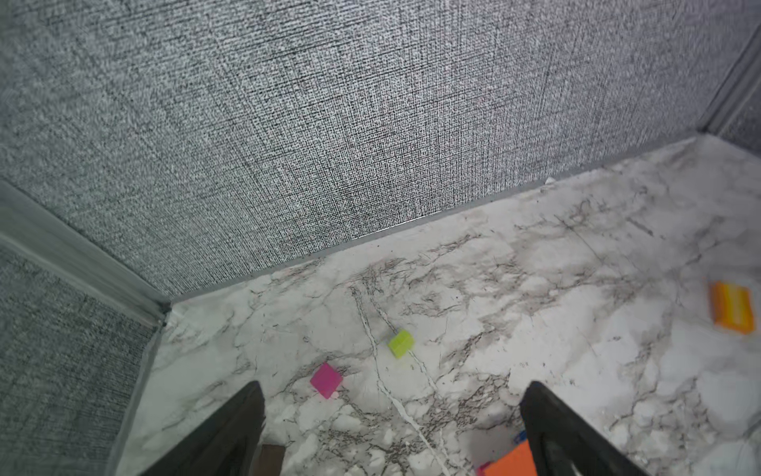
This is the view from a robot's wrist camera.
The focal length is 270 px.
Input: In image pixel coordinates, with x growing rightward, does the orange block located at (519,460) have a smaller x value than the magenta cube located at (326,380)?
a) yes b) no
Output: b
Input: When the magenta cube located at (326,380) is spotted after the orange block located at (519,460) during a straight side-to-side glance across the photo, toward which side, left or right, is the glance moving?
a) left b) right
Output: a
